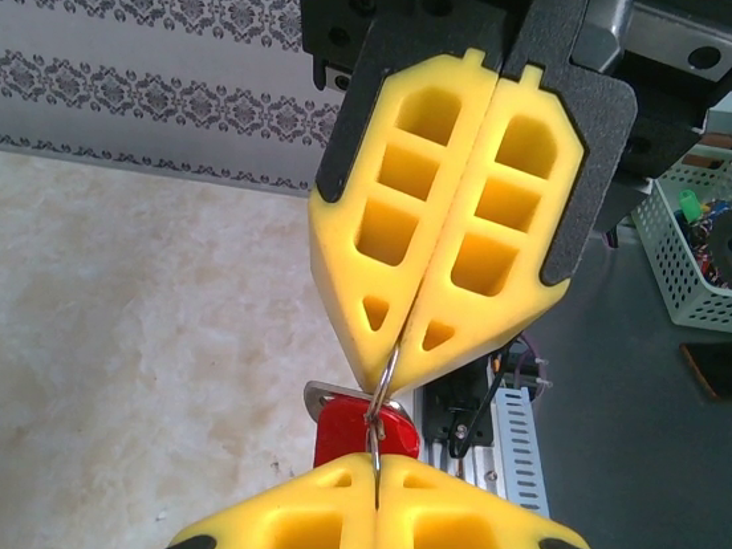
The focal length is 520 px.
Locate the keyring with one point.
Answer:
(378,397)

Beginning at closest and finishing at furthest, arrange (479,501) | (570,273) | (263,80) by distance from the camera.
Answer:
(479,501), (570,273), (263,80)

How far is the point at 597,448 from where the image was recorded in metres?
0.533

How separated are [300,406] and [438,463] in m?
0.146

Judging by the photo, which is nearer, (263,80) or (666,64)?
(666,64)

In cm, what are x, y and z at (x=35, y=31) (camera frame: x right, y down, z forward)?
(-42.0, -30.8, 67.1)

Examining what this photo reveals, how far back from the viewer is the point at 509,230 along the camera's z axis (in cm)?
9.6

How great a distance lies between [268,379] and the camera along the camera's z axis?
535 millimetres

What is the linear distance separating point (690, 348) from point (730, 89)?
62.1 centimetres

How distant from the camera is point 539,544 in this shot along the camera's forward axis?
0.062m

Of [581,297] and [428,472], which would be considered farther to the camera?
[581,297]

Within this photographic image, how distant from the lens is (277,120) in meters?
0.739

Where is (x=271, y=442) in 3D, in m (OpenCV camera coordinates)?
(-0.090, 0.159, 0.489)

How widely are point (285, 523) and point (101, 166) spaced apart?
0.838 meters

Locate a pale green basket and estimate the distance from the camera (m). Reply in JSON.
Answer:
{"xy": [727, 253], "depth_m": 0.687}

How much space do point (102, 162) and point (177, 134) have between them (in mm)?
132

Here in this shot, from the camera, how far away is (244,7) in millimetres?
633

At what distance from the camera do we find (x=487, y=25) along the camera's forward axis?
10.1 cm

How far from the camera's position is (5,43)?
68.4 centimetres
